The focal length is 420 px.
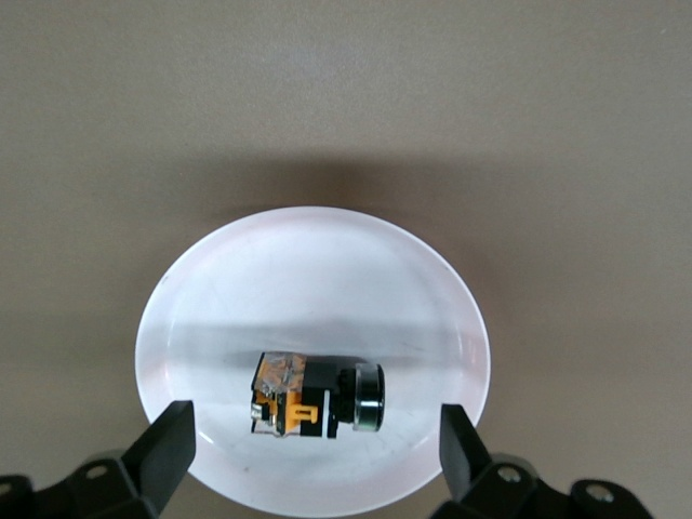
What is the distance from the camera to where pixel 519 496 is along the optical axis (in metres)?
0.097

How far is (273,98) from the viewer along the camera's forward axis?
7.79 inches

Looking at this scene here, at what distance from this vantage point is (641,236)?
0.221 m

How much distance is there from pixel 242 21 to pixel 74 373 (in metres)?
0.209

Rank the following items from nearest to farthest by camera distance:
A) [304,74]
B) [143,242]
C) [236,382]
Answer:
[304,74]
[143,242]
[236,382]

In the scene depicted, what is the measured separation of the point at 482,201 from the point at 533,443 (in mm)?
156

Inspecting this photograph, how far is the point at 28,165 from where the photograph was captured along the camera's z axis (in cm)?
20.4

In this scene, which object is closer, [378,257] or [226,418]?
[378,257]

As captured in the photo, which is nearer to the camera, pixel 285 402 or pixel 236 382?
pixel 285 402

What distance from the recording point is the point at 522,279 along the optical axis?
0.226m

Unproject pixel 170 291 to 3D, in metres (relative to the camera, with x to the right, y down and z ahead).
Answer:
(-0.088, 0.015, 0.207)

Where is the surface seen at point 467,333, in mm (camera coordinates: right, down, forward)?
(63, 38, 221)

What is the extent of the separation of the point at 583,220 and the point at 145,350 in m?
0.237

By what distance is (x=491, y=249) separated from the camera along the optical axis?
221 millimetres

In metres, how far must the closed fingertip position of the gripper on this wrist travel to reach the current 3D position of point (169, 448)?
0.057

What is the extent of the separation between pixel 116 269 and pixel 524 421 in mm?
249

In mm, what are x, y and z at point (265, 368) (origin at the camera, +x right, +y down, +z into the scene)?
(-43, 55, 215)

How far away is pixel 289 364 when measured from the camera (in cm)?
22.1

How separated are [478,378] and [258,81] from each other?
0.187 metres

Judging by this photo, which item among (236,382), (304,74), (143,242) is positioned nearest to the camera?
(304,74)

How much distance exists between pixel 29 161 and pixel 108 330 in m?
0.094

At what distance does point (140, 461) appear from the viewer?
4.45 inches

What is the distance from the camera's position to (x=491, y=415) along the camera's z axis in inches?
9.83

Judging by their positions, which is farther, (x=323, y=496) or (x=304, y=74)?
(x=323, y=496)

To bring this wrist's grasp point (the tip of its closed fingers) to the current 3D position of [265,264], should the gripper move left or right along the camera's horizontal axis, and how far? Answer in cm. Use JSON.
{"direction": "left", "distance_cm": 3.2}

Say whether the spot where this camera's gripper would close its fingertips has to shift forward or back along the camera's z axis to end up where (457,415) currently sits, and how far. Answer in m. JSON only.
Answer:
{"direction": "back", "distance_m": 0.029}

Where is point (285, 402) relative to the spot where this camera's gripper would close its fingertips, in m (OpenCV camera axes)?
(-0.019, 0.009, 0.038)
